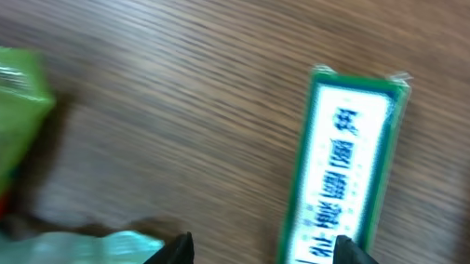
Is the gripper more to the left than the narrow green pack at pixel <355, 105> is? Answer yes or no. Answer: Yes.
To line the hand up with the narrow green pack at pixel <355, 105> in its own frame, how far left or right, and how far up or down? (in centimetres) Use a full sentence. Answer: Aligning the claw with the narrow green pack at pixel <355, 105> in the end effector's frame takes 3.2 centimetres to the right and 3.9 centimetres up.
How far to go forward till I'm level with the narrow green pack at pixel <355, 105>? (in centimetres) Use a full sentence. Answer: Along where the gripper points, the separation between its tips and the narrow green pack at pixel <355, 105> is 2.6 centimetres.
